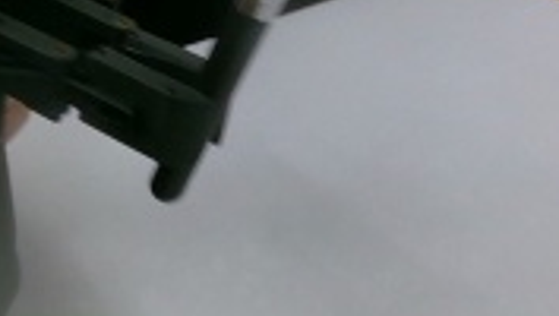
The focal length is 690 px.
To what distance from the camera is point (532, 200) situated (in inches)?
13.23

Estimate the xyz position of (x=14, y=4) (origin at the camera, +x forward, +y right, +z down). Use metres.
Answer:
(0.227, -0.089, -0.051)

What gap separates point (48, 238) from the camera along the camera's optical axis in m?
0.357

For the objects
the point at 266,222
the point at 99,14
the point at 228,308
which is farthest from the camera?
the point at 266,222

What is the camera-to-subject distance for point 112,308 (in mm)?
311

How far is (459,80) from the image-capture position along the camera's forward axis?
440mm

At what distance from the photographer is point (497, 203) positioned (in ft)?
1.103

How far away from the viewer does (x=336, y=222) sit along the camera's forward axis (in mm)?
341

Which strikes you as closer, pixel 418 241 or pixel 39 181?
pixel 418 241

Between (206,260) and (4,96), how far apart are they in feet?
0.486

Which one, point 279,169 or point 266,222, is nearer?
point 266,222

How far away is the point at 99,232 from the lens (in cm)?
35.7

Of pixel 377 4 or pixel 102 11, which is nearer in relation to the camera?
pixel 102 11

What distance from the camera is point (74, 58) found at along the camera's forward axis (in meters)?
0.195

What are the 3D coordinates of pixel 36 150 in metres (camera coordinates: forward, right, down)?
(0.432, -0.153, -0.005)

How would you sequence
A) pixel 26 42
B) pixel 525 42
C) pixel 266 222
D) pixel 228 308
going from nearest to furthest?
pixel 26 42 < pixel 228 308 < pixel 266 222 < pixel 525 42

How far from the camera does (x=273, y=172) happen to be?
1.254ft

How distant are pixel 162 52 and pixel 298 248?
145 millimetres

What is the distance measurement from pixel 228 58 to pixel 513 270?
0.179 meters

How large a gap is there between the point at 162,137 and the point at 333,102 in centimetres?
25.3

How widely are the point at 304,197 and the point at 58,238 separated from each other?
0.421ft

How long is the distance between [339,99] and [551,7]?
0.652ft

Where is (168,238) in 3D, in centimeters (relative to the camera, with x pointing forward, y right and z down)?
(34.6, -5.5, 4.0)
